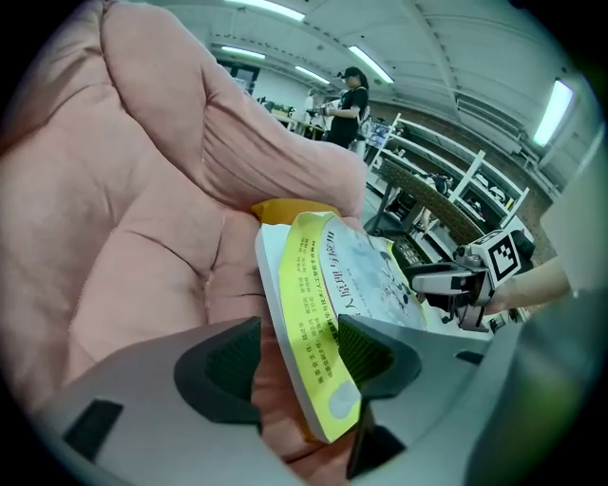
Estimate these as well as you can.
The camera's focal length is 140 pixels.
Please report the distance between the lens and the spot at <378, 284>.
17.7 centimeters
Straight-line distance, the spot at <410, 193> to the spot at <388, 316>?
50.4 centimeters
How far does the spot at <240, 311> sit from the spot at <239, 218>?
16.3 centimeters
